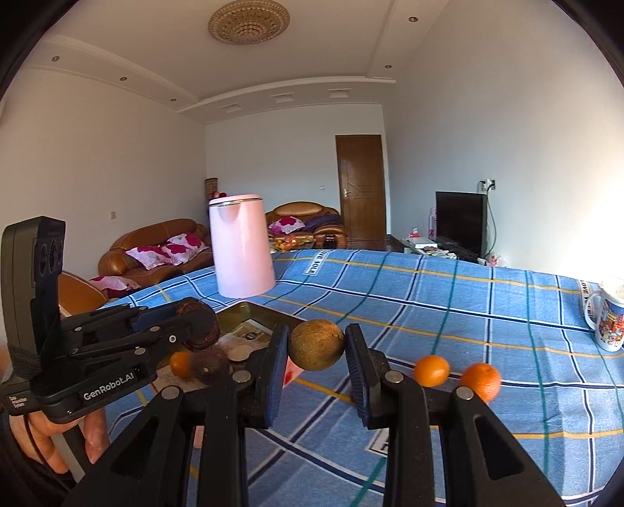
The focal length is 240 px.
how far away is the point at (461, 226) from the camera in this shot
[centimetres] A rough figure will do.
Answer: 157 centimetres.
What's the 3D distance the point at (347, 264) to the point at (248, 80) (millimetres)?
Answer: 3747 millimetres.
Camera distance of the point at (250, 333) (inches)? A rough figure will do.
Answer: 14 inches.
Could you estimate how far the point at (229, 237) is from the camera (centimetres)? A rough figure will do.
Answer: 47 centimetres.
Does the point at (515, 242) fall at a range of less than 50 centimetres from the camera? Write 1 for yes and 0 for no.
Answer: 0
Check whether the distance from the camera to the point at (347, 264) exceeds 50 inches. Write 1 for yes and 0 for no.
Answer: 0
